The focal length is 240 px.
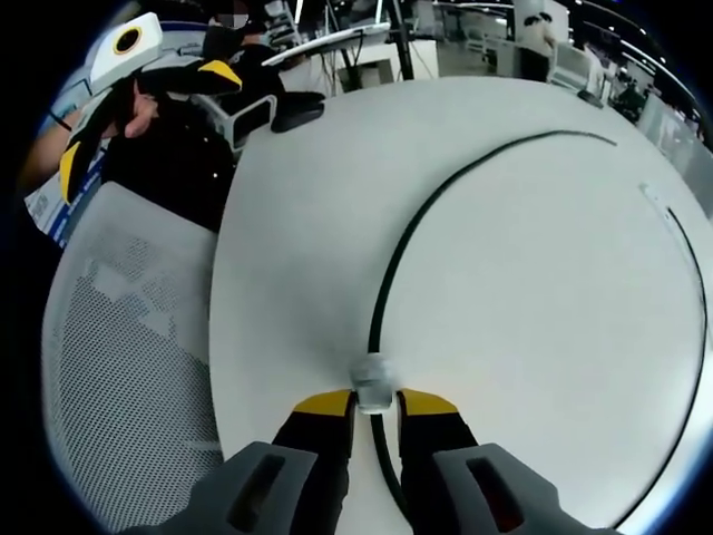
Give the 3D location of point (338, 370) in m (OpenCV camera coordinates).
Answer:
(-0.018, 0.057, 0.135)

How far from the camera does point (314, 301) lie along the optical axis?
0.531ft

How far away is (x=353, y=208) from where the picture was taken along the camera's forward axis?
0.198m

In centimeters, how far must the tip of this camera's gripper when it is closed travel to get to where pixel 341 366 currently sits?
2.4

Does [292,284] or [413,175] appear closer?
[292,284]

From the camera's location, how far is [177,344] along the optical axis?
17.1cm

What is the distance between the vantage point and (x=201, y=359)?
0.181 meters

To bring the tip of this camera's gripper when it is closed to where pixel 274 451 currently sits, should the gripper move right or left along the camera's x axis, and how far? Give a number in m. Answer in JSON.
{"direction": "left", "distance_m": 0.031}

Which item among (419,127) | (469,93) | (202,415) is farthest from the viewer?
(469,93)

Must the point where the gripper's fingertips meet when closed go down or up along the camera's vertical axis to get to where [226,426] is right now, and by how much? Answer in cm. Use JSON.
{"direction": "down", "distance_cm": 4.8}

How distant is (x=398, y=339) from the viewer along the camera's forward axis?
0.453ft

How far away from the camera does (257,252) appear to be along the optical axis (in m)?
0.198

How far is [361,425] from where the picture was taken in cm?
11.6

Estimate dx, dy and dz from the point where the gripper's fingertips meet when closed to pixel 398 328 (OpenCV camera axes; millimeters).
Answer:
(15, -31, 16)

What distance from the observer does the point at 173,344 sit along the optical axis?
168 millimetres

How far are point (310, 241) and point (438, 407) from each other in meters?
0.156

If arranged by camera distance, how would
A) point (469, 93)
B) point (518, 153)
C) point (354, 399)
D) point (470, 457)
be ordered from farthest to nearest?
1. point (469, 93)
2. point (518, 153)
3. point (354, 399)
4. point (470, 457)

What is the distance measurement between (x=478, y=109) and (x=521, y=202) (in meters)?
0.220

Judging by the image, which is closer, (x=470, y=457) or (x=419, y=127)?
(x=470, y=457)

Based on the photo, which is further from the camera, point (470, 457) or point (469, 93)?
point (469, 93)

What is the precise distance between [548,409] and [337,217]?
0.215 meters

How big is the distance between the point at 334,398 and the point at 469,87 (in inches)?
21.51

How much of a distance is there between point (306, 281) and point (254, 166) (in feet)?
0.775

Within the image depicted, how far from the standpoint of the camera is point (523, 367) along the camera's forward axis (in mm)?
112

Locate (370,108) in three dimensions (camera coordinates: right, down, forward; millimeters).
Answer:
(5, -276, 315)

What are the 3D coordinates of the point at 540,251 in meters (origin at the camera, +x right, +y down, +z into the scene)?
(0.132, -0.020, 0.144)

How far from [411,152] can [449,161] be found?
4.3 centimetres
